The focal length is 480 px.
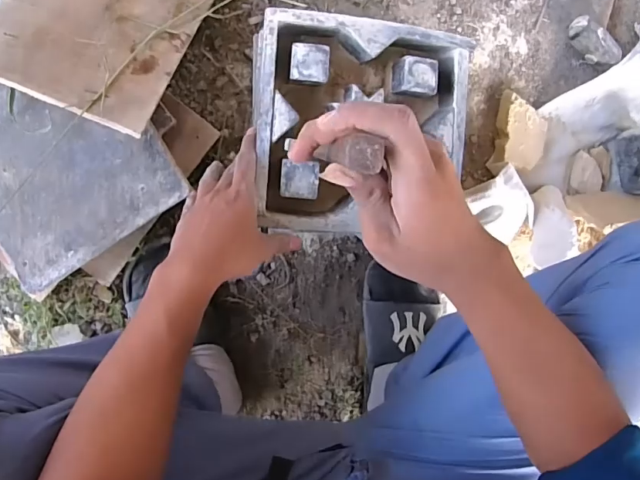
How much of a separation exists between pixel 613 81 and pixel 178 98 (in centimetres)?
69.2

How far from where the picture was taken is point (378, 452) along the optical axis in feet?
1.441

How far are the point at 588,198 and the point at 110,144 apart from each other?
700 millimetres

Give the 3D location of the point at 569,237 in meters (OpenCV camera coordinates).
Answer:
(0.357, -0.002, 0.611)

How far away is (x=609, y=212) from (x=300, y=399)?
0.551 m

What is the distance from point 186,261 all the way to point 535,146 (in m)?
0.528

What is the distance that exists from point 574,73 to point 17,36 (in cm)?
78.7

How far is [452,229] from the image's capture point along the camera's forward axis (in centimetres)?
26.7

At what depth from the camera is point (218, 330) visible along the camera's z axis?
0.635m

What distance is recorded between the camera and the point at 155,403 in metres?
0.302

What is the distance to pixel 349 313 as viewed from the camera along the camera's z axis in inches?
26.48

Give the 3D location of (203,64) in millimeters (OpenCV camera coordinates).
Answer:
(-145, -225, 567)

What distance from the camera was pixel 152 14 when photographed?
19.02 inches

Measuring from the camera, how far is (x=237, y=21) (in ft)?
1.853

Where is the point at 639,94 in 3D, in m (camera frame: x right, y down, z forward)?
(0.576, -0.250, 0.677)

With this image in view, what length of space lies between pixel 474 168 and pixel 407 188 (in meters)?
0.462

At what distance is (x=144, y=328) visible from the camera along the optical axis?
323 millimetres

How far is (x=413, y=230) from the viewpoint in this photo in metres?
0.266
